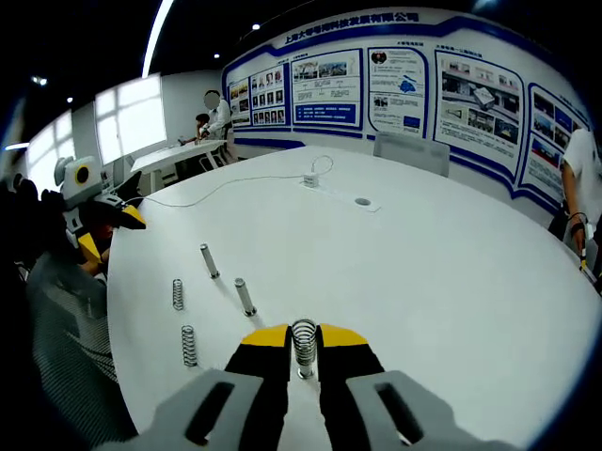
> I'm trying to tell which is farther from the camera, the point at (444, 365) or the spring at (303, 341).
the point at (444, 365)
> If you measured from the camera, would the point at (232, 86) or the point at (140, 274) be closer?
the point at (140, 274)
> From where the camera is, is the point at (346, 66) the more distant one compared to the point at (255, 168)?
yes
